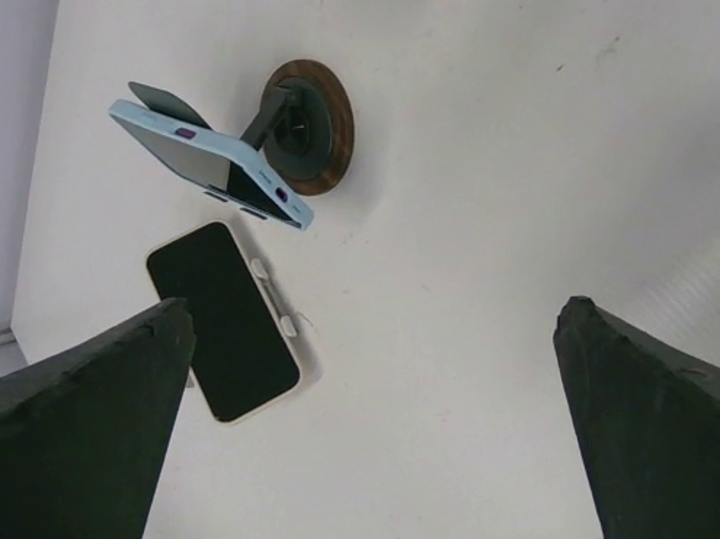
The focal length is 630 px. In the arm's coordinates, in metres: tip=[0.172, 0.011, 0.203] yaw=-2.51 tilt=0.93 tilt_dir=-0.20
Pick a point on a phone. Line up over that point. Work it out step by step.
Phone: at (246, 366)
Spot straight below the gripper: (662, 194)
Gap right in the image: about -0.266 m
Gap up in the image: about -0.155 m
Image right, in the arm's axes = (cos(yaw), sin(yaw)) = (cos(-2.51), sin(-2.51)) = (-0.807, -0.590)
Image up, in the arm's axes = (-sin(yaw), cos(yaw)) = (0.590, -0.807)
Move = gap right * image right + gap up * image up = -0.266 * (-0.807, -0.590) + (-0.155) * (0.590, -0.807) = (0.123, 0.282) m
Target = tip + move = (0.172, 0.011) + (0.123, 0.282) = (0.295, 0.293) m
Length of the move = sqrt(0.123^2 + 0.282^2) = 0.308 m
Already lined up (within 0.02 m)? 0.308 >= 0.02, so no
